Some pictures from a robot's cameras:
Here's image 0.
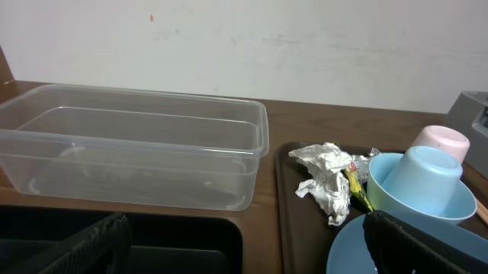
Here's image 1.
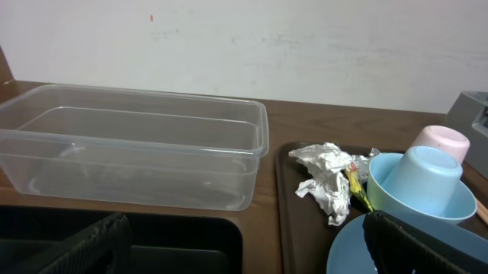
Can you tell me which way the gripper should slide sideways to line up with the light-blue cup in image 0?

Right

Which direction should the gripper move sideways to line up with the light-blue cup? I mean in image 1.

Right

